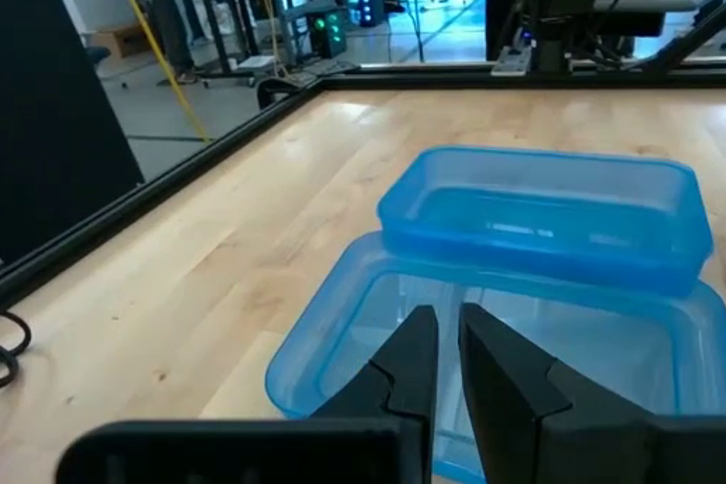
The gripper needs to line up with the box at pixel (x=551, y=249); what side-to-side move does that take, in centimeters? The horizontal offset in the image from the tool tip to the box at pixel (x=551, y=249) is 8.4 cm right.
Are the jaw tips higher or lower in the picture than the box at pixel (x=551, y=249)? In the picture, the jaw tips appear lower than the box at pixel (x=551, y=249).
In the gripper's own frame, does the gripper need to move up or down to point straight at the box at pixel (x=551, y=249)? In the tool frame, the vertical direction toward the box at pixel (x=551, y=249) is down.
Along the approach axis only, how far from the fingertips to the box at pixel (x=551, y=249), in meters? Counting only the direction the gripper points, the box at pixel (x=551, y=249) is ahead of the jaw tips by 0.170 m.
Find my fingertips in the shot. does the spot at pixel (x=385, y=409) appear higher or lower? The spot at pixel (x=385, y=409) is lower in the shot.
